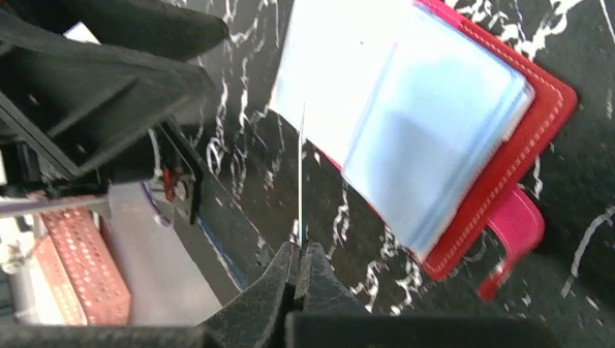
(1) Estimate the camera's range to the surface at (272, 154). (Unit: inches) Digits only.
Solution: 12.8
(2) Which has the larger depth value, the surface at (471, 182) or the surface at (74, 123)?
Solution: surface at (74, 123)
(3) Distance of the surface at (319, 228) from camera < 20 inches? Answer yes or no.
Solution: yes
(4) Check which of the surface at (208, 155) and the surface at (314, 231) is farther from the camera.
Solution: surface at (208, 155)
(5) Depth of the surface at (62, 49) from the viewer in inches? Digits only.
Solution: 7.9
